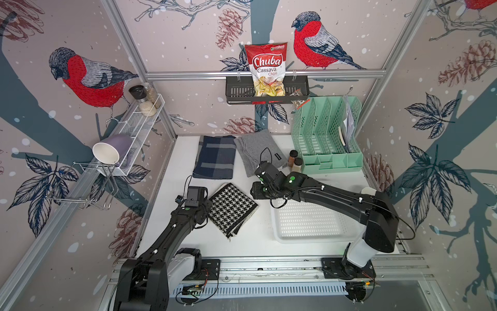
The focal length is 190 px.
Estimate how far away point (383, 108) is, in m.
0.985
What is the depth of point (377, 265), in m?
0.762
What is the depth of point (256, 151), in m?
1.097
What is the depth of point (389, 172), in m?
0.960
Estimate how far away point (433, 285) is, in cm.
71.7
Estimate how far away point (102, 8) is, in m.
0.712
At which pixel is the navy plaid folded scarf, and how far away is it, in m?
(215, 156), 1.099 m
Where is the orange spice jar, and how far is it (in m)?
(293, 154), 1.027 m
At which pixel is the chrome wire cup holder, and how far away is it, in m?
(87, 184), 0.602 m
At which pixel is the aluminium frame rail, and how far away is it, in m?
(289, 75), 0.951 m
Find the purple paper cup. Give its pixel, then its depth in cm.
(112, 151), 61.9 cm
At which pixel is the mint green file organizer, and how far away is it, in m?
(325, 135), 1.183 m
